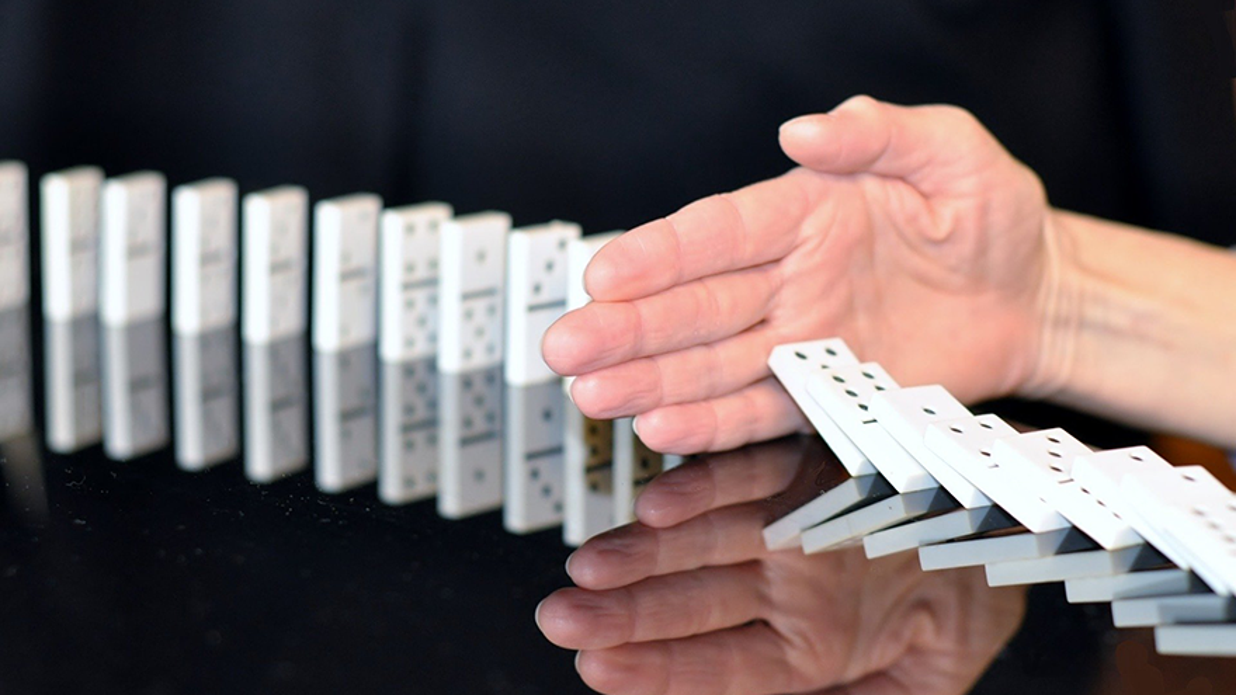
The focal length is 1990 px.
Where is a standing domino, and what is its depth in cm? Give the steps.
Position in the image: (535, 295)
Endpoints: (521, 384), (547, 223)
Apparent span = sqrt((547 - 521)**2 + (384 - 223)**2) = 163 px
Actual span ~ 5.0 cm
Depth = focal length * actual span / apparent span = 1990 * 5.0 / 163 = 61.0 cm
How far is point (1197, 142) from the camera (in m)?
0.73
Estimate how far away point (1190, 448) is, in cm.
65.8
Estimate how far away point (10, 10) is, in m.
0.78
